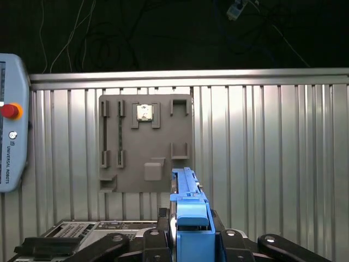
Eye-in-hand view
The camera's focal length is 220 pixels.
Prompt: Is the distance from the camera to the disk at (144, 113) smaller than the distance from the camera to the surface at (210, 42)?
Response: yes

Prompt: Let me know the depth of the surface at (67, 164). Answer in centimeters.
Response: 49.1cm

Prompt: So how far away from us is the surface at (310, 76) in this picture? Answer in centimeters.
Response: 49.1cm

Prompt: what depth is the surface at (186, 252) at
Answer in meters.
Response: 0.112m

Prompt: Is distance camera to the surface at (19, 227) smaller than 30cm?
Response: no

